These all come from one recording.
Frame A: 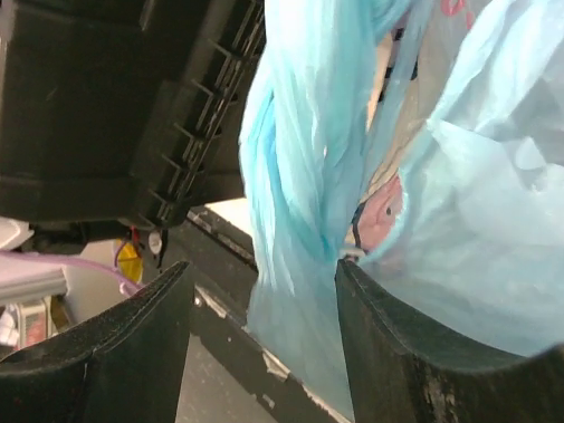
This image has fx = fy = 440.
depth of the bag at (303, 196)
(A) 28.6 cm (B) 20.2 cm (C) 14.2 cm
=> C
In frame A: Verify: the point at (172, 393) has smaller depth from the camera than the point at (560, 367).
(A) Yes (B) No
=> B
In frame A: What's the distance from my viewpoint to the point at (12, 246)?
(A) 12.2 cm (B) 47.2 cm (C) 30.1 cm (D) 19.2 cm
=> B
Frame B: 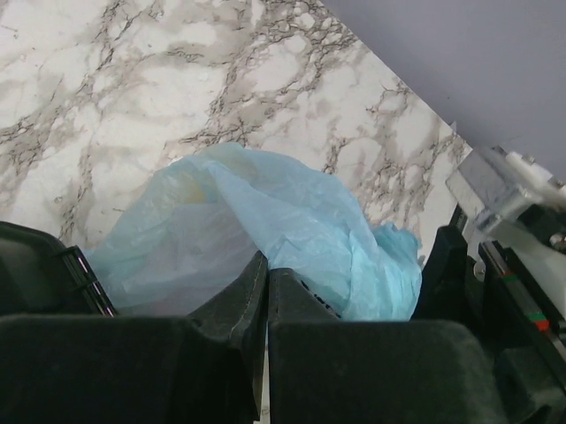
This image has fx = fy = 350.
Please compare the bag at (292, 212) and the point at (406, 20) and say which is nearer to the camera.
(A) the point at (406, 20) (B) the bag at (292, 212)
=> B
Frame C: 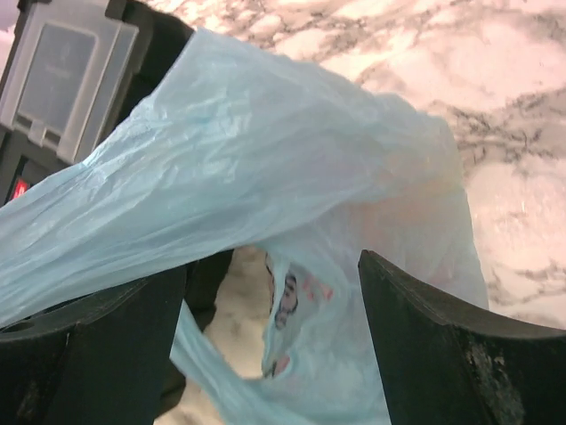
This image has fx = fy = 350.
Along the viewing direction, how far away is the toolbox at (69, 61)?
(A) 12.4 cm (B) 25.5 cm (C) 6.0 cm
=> B
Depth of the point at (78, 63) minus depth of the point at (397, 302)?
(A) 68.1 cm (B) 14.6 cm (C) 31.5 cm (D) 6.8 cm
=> B
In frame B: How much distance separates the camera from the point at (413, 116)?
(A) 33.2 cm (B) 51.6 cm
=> B
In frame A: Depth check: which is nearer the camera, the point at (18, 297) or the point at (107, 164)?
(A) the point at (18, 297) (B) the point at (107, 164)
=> B
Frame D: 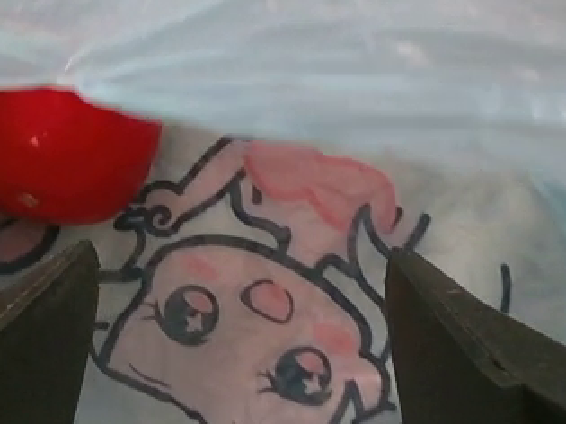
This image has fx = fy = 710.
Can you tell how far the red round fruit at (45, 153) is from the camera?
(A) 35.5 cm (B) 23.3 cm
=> B
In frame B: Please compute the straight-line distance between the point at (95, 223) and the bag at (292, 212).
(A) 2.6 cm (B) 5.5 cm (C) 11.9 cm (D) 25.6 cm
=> D
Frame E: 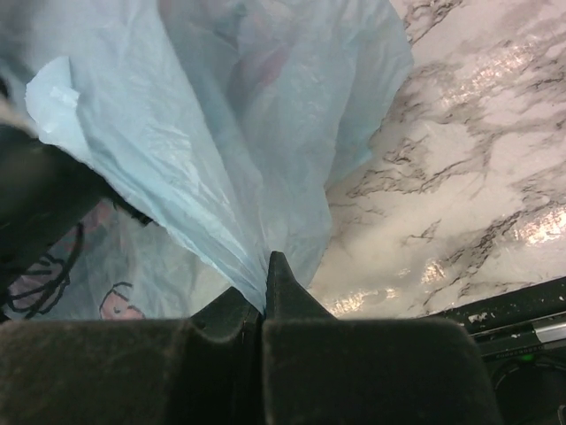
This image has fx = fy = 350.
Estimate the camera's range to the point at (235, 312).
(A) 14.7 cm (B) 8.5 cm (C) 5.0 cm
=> B
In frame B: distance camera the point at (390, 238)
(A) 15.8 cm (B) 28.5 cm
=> A
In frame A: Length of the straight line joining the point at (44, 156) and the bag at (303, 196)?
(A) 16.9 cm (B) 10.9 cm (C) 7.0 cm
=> A
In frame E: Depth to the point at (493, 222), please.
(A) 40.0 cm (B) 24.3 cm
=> B
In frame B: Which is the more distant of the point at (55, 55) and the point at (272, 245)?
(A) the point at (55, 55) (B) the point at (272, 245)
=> A
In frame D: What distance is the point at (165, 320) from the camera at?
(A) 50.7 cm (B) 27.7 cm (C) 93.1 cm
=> B
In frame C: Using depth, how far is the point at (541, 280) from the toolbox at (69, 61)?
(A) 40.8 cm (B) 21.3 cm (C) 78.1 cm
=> A
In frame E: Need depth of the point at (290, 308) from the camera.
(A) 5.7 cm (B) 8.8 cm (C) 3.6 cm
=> B
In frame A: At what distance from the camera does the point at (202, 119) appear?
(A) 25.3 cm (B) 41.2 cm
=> A
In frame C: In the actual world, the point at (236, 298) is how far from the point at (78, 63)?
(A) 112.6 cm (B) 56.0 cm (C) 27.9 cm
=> C
